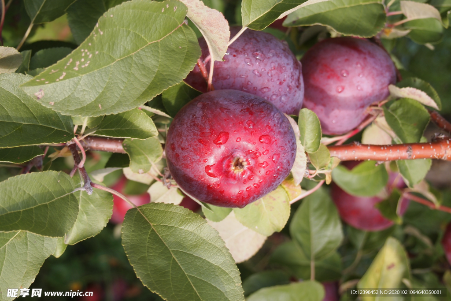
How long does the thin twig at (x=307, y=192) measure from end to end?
around 0.027m
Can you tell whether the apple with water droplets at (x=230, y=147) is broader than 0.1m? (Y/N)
N.
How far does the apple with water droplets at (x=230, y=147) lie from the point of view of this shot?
Maybe 0.181m.
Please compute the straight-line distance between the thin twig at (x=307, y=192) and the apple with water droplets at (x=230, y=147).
Around 0.096m, point to point.
